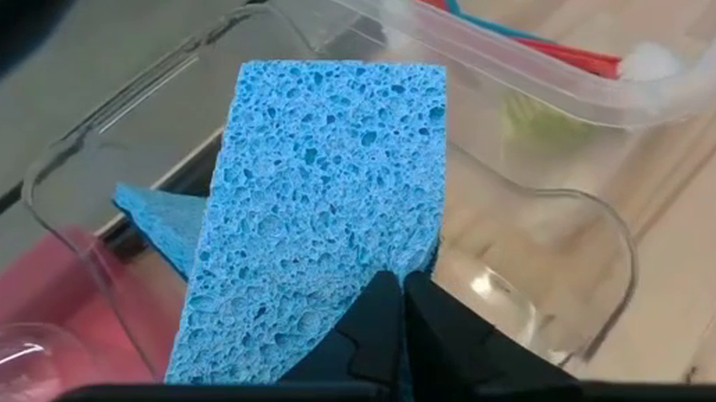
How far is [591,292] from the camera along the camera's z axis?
0.808 ft

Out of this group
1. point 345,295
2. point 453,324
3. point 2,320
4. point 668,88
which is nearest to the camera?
point 453,324

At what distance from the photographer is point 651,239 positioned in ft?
0.836

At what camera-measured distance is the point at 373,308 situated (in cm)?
8.2

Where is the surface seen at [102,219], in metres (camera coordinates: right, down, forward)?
(-0.185, 0.013, 0.324)

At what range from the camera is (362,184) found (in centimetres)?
11.8

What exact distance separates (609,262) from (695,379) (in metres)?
0.069

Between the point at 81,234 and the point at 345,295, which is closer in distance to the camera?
the point at 345,295

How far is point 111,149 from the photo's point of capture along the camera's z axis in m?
0.363

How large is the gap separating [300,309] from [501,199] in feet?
0.693

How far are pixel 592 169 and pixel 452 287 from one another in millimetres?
120

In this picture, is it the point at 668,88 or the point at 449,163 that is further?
the point at 449,163

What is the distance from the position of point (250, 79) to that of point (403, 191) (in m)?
0.058

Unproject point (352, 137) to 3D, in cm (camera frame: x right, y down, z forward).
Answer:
(-0.2, -1.7, 12.4)

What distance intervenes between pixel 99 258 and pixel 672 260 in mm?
348

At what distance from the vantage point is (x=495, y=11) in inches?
14.70

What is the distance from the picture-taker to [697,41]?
32.0cm

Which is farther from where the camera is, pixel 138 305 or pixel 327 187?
pixel 138 305

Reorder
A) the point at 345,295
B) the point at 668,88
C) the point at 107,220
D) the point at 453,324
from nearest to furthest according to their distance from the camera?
the point at 453,324
the point at 345,295
the point at 668,88
the point at 107,220

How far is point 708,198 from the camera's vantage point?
0.260 metres

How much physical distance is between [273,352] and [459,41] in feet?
0.392

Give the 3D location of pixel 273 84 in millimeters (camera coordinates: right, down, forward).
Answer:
(-25, -34, 133)

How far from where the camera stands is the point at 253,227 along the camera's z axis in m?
0.115
